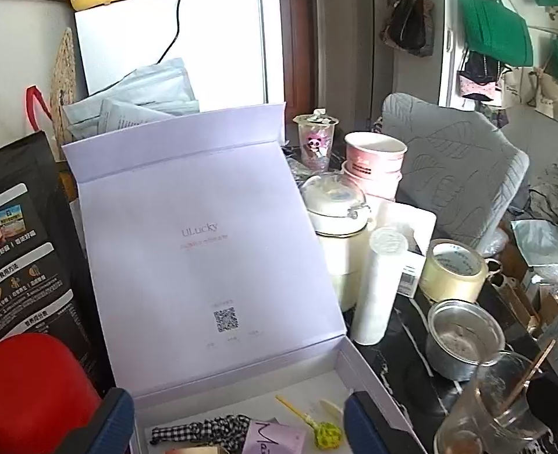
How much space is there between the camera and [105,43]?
28.55 inches

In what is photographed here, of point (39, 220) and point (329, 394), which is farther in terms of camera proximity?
point (329, 394)

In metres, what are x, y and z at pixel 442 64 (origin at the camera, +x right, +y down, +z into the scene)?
(0.872, -0.896, 1.624)

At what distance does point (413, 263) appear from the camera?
44.2 cm

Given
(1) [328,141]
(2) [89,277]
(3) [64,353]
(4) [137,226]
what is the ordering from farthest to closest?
(1) [328,141] > (4) [137,226] > (2) [89,277] > (3) [64,353]

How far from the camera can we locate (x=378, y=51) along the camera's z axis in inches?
104.21

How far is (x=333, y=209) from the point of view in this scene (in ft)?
1.20

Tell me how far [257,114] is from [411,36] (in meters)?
1.95

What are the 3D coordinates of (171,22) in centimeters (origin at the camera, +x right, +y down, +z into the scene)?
(-23.4, -50.6, 73.6)

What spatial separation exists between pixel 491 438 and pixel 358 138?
15.81 inches

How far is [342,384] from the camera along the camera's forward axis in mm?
342

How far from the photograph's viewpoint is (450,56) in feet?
5.15

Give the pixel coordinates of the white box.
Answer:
(376,388)

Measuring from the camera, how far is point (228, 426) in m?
0.27

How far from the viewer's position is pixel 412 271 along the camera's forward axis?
0.45 meters

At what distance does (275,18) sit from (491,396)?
2.979 feet

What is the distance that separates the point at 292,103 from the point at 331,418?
12.448ft

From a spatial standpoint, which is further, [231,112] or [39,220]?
[231,112]
